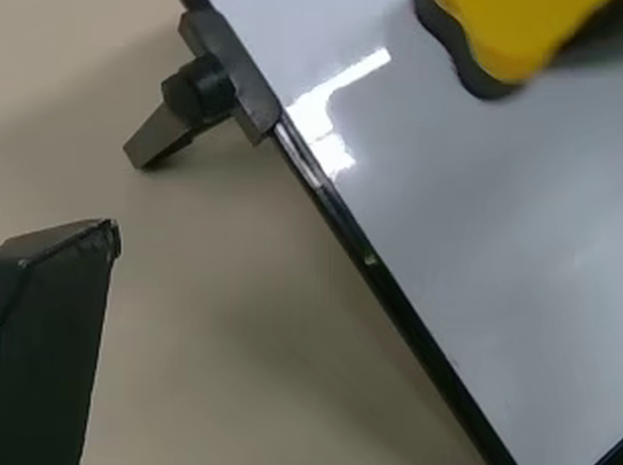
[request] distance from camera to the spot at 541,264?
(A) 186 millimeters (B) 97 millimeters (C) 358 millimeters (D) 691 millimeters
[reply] (A)
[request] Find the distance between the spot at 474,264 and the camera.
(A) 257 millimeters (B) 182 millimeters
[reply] (B)
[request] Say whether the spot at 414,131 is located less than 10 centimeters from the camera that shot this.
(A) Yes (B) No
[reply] (B)
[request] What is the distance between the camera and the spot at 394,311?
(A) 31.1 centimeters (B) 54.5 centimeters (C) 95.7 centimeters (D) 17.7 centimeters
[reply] (D)
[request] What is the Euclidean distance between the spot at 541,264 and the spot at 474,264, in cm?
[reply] 1.7 centimeters
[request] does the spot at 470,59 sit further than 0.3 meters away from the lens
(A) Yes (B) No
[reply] (B)
